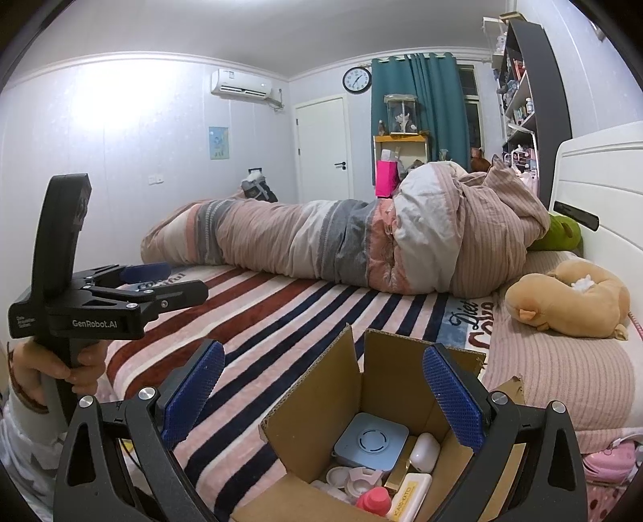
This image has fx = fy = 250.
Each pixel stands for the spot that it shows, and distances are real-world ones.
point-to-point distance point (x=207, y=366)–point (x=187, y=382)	0.6 in
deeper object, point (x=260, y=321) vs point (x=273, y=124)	Point (x=273, y=124)
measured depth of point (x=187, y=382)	3.0 in
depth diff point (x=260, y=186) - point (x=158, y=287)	95.3 in
